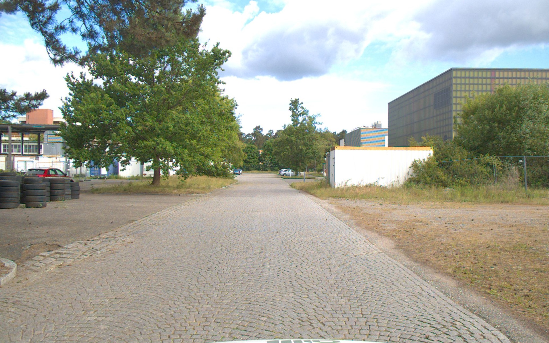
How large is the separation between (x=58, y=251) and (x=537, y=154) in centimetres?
2922

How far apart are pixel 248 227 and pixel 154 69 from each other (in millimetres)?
18128

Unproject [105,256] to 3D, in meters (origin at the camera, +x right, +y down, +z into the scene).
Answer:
(-3.10, 1.49, 8.23)

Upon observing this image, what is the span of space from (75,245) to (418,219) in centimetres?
947

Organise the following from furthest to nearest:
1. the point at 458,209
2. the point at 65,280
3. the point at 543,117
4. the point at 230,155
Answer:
the point at 230,155 > the point at 543,117 > the point at 458,209 > the point at 65,280

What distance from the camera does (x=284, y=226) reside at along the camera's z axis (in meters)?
12.2

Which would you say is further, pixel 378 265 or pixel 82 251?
pixel 82 251

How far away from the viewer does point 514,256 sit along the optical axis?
825cm

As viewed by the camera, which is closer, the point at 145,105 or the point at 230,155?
the point at 145,105

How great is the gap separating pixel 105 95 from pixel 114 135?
337cm

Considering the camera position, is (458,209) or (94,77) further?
(94,77)

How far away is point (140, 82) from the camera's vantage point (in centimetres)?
3070

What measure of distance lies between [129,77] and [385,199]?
15970mm

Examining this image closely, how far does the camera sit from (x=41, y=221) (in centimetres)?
1320

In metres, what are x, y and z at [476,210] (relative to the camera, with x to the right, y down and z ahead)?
(7.02, 1.42, 16.40)

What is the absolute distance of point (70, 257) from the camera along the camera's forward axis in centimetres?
788

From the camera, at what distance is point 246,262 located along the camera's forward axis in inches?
296

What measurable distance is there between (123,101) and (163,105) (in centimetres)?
281

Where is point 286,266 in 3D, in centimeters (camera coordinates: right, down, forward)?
(12, 146, 723)

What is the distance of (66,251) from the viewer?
28.0ft

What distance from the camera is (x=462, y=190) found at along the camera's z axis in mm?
24883

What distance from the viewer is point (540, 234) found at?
1064 centimetres

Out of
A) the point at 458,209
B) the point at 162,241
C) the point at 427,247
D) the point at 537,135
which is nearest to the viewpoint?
the point at 427,247
